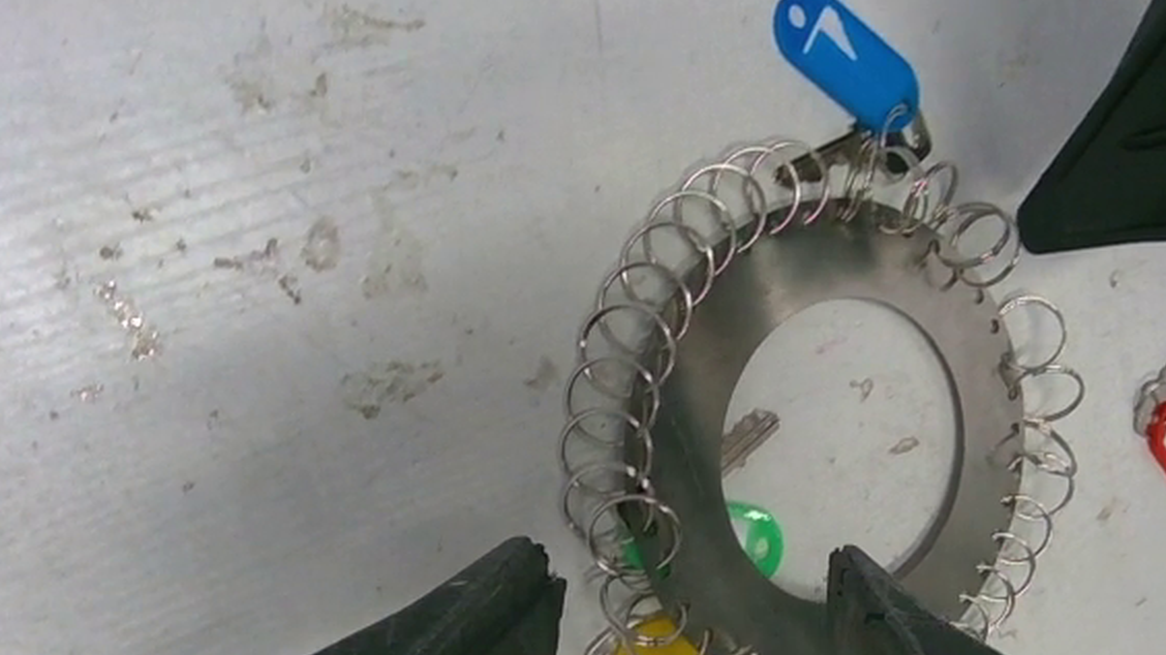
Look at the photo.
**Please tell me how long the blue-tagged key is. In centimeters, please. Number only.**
4.7

